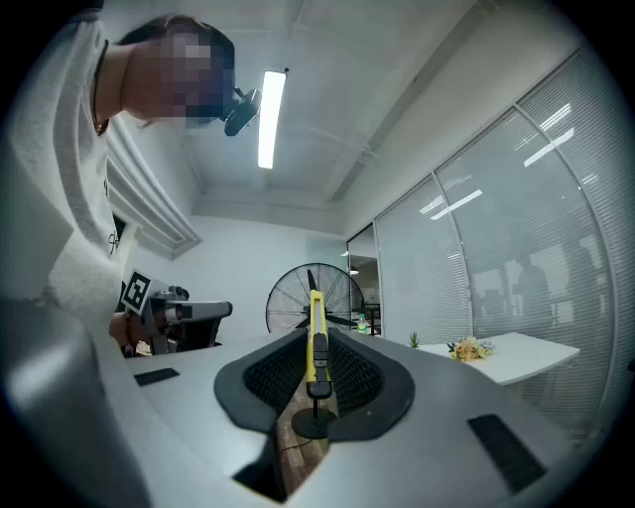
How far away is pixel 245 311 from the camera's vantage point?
2.16 m

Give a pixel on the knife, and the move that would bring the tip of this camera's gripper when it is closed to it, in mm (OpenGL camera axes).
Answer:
(315, 341), offset (4, -12, 4)

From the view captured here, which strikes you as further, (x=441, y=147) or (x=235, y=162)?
(x=235, y=162)

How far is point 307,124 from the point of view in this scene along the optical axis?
5.810 feet

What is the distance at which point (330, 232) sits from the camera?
3.04 m

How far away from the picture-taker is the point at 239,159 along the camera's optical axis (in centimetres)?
216.2

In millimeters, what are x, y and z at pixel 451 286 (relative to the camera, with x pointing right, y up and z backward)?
(1179, -283, -1056)

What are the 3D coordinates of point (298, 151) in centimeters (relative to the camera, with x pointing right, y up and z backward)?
(-34.3, 171.5, -219.7)

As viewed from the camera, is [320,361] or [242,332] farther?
[242,332]

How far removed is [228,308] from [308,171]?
115.51 inches

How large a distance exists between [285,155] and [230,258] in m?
1.98

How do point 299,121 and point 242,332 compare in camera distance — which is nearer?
point 299,121

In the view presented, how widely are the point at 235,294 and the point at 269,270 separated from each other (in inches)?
26.67

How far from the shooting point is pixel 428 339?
1174 mm

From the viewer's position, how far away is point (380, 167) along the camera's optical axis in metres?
2.13

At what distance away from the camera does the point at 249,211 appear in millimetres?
2680

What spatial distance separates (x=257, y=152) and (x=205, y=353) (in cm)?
284.3

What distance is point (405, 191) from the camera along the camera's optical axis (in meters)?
1.64
